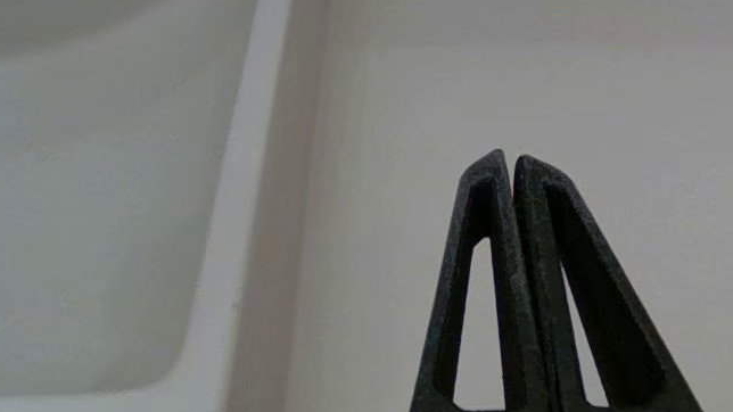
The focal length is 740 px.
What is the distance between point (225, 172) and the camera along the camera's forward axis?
256 mm

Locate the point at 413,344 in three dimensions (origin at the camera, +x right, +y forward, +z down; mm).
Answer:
(18, 265, 51)

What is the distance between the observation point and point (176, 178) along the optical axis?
0.353 meters

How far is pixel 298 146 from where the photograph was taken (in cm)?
30.6

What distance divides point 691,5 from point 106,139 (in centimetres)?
31.6

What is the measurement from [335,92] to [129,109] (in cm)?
12.4

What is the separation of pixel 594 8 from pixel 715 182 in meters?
0.124

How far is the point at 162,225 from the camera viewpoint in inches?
13.31

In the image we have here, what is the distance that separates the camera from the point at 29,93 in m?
0.430

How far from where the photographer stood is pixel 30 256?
0.346 metres

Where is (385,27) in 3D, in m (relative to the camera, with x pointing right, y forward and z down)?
(0.010, 0.373, -0.092)

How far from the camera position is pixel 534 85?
1.103ft

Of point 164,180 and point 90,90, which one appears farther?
point 90,90

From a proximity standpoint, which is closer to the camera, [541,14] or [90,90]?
[541,14]

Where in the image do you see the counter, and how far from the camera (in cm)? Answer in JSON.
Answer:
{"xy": [700, 140], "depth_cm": 30.6}

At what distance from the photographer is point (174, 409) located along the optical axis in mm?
202

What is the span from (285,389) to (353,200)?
0.087 meters
